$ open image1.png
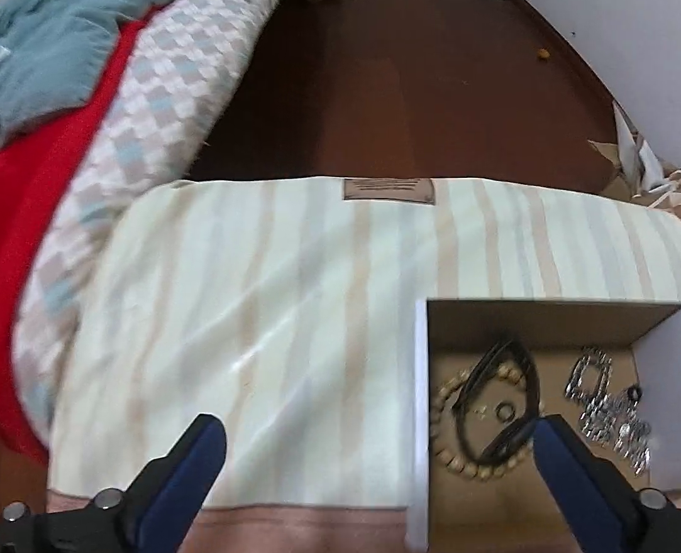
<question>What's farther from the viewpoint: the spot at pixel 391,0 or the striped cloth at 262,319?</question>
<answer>spot at pixel 391,0</answer>
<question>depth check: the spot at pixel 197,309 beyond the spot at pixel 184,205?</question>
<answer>No</answer>
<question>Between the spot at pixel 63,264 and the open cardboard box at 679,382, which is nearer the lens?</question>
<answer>open cardboard box at 679,382</answer>
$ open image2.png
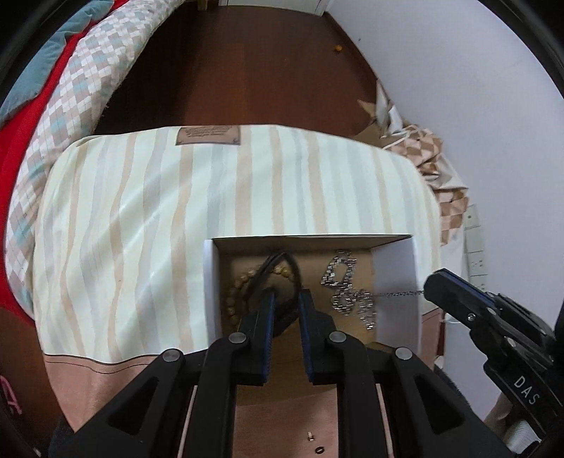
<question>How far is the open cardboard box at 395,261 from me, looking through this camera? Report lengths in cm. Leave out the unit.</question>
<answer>19.9</answer>
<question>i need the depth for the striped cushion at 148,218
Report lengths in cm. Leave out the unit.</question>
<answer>18.6</answer>
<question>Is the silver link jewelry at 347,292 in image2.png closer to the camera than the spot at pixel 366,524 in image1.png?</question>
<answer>No</answer>
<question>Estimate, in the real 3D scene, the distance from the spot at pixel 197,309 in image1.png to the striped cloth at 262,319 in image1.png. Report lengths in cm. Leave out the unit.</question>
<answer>5.2</answer>
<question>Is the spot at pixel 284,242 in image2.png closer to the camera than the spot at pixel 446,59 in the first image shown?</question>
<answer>Yes</answer>
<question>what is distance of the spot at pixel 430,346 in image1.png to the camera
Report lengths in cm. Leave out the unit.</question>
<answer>23.2</answer>
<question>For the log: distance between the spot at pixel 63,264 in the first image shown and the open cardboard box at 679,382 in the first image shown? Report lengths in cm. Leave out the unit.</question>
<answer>48.4</answer>
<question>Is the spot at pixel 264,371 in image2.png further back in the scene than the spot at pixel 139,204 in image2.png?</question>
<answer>No</answer>
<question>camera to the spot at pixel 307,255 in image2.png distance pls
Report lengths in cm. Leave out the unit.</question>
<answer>22.1</answer>
